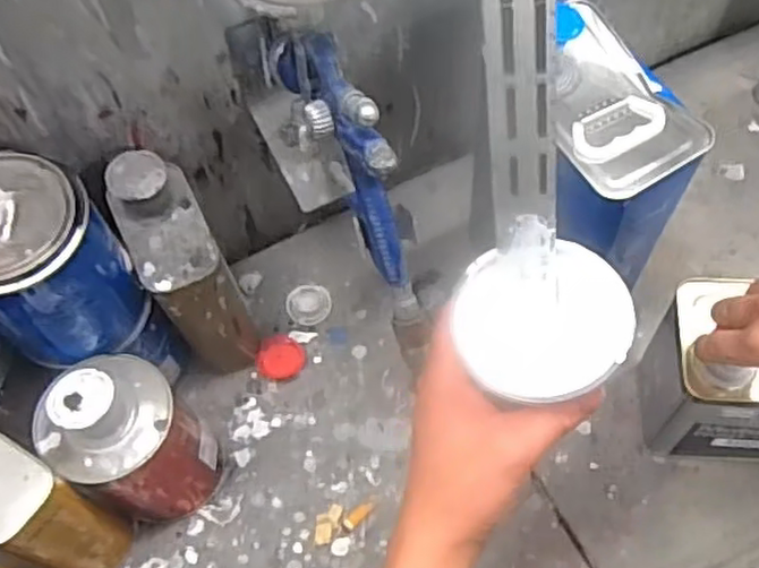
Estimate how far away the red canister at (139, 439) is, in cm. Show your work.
Endpoints: (61, 372), (192, 513)
Real size ≈ 15.5 cm
Size in pixels = √((192 − 61)² + (513 − 372)²) = 192 px
Focal length ≈ 750 px
Depth = focal length × real size ÷ size in pixels = 750 × 15.5 ÷ 192 = 60.5 cm
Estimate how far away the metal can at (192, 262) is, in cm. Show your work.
Endpoints: (126, 151), (232, 372)
Real size ≈ 21.2 cm
Size in pixels = √((232 − 126)² + (372 − 151)²) = 245 px
Depth = focal length × real size ÷ size in pixels = 750 × 21.2 ÷ 245 = 64.9 cm
